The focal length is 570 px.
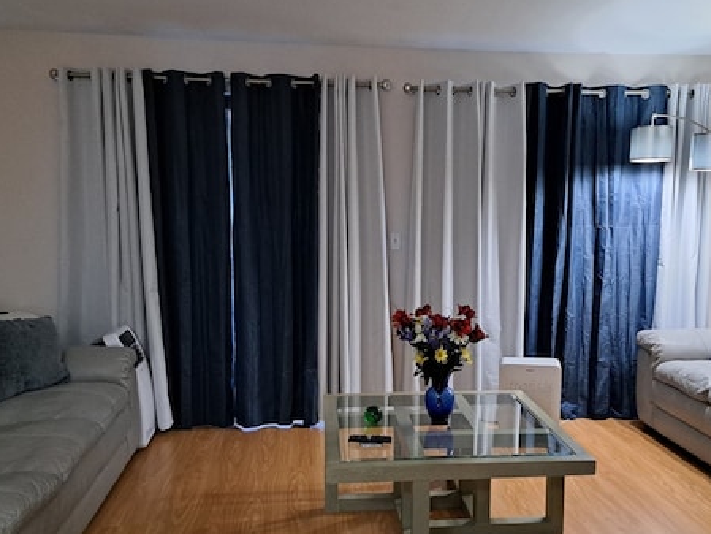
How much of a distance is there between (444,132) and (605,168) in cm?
111

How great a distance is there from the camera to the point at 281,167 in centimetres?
365

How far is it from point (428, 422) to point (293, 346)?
1416 mm

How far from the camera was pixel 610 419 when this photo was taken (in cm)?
381

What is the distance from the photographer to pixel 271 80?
362 cm

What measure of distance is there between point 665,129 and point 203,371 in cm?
323

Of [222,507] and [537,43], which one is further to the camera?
[537,43]

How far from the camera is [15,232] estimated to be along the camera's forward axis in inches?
145

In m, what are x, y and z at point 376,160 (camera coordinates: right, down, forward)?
(0.14, -0.69, 3.73)

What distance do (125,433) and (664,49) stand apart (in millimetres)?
4071

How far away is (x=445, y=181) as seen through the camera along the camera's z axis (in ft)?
12.3

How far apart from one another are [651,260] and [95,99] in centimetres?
371

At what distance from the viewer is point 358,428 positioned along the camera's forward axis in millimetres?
2538

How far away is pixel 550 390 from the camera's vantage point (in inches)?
137

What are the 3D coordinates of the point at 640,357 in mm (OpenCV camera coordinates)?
(1862, 590, 3587)

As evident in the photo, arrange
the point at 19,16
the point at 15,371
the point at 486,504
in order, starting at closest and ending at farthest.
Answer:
the point at 486,504
the point at 15,371
the point at 19,16

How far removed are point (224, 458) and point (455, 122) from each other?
2.55m

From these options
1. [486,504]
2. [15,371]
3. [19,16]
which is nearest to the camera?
[486,504]

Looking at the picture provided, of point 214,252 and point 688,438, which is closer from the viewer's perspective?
point 688,438

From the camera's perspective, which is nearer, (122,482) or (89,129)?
(122,482)

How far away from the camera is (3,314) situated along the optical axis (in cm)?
324

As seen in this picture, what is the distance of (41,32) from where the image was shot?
360 centimetres

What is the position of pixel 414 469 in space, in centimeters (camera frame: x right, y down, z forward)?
(22, 76, 208)
